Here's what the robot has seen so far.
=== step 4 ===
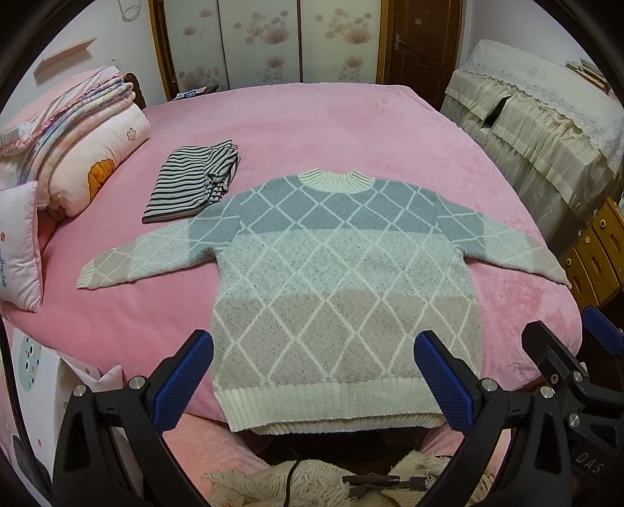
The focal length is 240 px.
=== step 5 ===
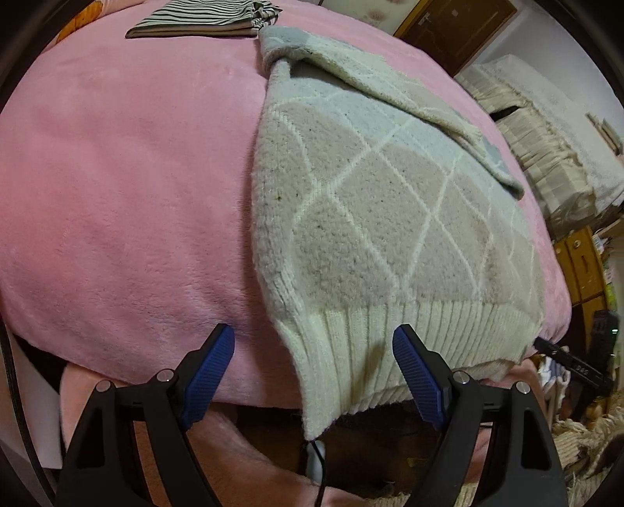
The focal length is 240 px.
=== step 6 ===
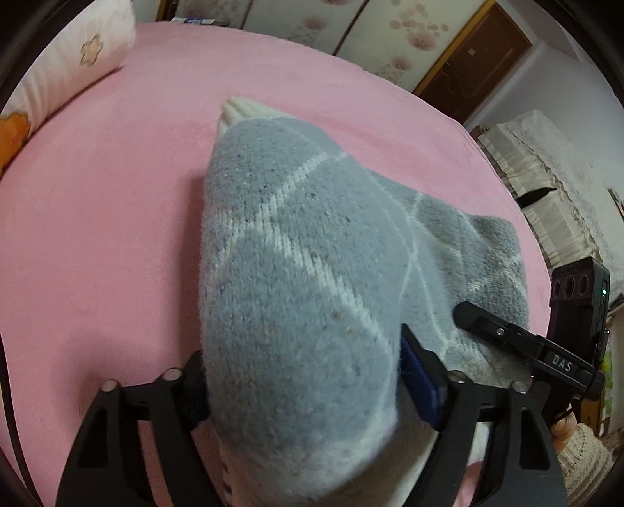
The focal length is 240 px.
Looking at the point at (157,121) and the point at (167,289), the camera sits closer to the point at (167,289).
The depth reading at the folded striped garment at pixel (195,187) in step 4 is 52.6 cm.
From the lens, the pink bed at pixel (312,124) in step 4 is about 76.2 cm away.
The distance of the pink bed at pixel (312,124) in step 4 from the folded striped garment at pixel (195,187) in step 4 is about 48.8 cm.
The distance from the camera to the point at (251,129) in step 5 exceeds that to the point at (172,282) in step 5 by 4.3 cm.
